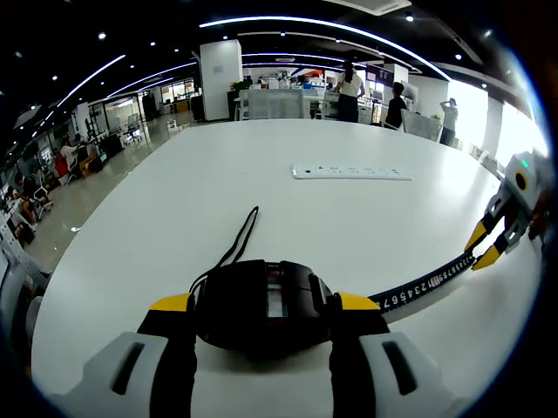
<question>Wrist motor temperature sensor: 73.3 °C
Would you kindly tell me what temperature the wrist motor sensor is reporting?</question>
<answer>The wrist motor sensor is reporting 73.3 °C.</answer>
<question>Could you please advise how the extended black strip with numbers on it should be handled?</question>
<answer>Gently, without bending or twisting it</answer>
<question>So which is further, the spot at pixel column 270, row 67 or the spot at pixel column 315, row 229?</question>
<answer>spot at pixel column 270, row 67</answer>
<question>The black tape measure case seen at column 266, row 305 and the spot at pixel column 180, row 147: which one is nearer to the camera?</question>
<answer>black tape measure case seen at column 266, row 305</answer>
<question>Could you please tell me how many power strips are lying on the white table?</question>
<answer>One</answer>
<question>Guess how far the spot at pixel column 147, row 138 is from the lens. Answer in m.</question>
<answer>3.58</answer>
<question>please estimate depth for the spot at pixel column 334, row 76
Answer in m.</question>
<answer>4.62</answer>
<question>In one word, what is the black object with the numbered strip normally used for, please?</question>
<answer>Measuring</answer>
